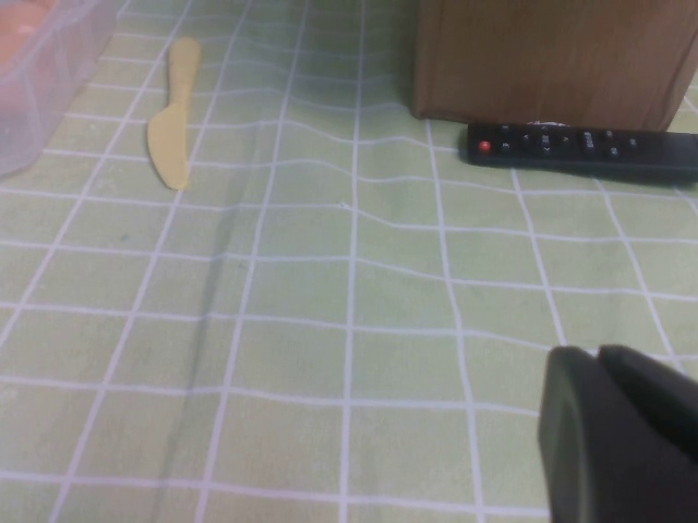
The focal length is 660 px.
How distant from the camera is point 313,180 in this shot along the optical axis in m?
0.379

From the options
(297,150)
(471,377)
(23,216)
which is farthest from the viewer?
(297,150)

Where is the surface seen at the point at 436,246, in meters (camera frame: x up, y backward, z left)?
(0.012, -0.341, -0.050)

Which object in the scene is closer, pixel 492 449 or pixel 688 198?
pixel 492 449

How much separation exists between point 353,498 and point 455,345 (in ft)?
0.282

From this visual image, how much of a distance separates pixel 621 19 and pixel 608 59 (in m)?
0.025

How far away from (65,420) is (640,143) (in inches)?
13.75

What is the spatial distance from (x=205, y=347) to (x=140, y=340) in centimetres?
2.9

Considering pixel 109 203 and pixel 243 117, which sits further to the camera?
pixel 243 117

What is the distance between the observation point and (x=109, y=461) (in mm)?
243

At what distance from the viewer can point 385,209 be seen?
1.191ft

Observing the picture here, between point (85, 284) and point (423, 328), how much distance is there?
160 mm

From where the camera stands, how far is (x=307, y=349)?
0.285 meters

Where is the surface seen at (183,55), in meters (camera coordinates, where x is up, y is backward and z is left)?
(0.156, -0.483, 0.114)

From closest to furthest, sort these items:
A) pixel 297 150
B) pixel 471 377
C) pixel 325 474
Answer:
pixel 325 474 < pixel 471 377 < pixel 297 150

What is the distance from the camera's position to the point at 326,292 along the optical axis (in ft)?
1.026

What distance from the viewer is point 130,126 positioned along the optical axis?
41.8 cm

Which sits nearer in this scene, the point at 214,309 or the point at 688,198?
the point at 214,309

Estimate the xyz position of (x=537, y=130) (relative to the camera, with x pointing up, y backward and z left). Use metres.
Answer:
(0.087, -0.414, -0.123)

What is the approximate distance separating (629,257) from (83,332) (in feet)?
0.878

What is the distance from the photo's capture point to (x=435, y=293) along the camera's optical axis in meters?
0.315

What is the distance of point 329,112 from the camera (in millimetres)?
435

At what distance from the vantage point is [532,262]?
336 mm
